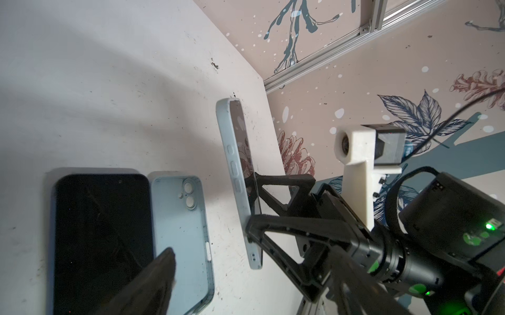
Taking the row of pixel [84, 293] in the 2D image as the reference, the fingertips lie above it.
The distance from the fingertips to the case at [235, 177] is 59 mm.
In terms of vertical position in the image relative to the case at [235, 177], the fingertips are further down.
